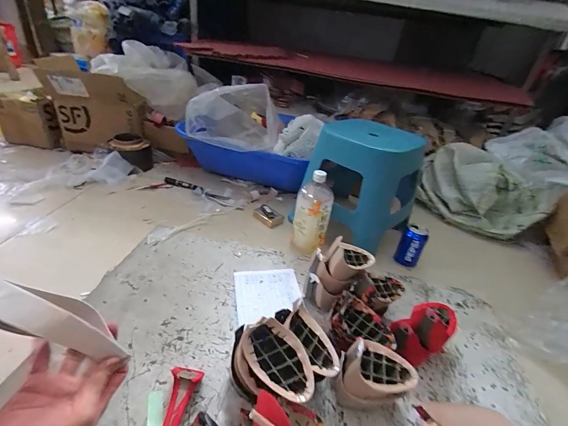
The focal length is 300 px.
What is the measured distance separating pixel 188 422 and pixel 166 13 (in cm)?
174.1

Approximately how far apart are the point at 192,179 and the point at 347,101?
0.863 m

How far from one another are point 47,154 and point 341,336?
1311 millimetres

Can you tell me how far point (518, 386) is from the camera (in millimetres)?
562

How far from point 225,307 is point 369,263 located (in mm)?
330

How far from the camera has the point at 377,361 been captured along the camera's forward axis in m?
0.492

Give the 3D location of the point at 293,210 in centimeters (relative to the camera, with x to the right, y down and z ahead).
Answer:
(3.0, -0.9, 98.0)

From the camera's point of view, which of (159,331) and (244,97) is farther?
(244,97)

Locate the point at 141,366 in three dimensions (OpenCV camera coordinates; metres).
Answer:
(-0.248, 0.267, 0.519)

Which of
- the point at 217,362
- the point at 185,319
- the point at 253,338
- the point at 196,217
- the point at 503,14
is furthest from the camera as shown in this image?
the point at 503,14

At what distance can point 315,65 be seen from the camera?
4.643 feet

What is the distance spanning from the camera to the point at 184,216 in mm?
933

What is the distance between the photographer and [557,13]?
1327 mm

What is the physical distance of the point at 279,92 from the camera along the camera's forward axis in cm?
160.5

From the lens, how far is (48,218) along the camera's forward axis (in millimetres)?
831

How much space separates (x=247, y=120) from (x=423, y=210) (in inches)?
29.61

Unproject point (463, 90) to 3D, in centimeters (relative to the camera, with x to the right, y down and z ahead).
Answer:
(77.4, -52.9, 128.9)

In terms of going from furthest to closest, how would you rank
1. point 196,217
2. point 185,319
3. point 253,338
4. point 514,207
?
point 514,207
point 196,217
point 185,319
point 253,338

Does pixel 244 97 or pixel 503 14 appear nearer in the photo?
pixel 244 97

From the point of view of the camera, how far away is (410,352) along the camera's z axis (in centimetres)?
54.0

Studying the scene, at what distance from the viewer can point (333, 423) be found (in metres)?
0.478

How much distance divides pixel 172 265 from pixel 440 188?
974mm

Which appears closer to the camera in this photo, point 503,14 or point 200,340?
point 200,340
